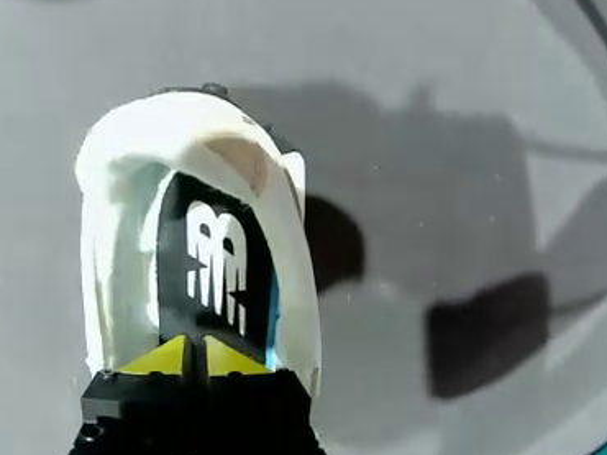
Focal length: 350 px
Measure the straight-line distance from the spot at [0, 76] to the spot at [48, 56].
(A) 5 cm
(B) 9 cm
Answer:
A
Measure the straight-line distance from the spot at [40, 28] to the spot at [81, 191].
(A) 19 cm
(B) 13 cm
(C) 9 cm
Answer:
B
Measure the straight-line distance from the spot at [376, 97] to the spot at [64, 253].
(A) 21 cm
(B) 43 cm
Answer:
A
